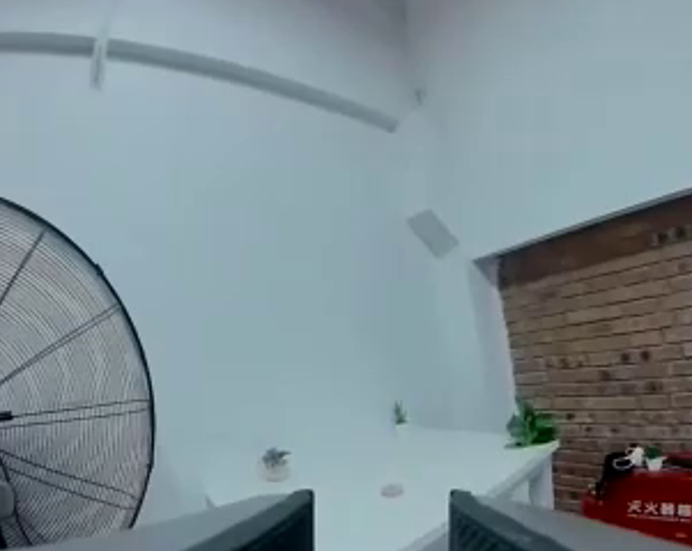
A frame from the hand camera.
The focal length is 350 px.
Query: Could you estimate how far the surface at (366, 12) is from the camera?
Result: About 166.4 cm.
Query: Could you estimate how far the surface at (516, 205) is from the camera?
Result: About 126.5 cm.
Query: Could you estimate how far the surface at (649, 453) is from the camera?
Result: About 81.8 cm.
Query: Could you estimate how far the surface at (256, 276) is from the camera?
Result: About 106.9 cm.
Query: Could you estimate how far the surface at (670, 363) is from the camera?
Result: About 87.9 cm.
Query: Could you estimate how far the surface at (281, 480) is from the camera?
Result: About 82.6 cm.
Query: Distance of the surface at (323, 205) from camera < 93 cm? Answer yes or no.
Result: No.
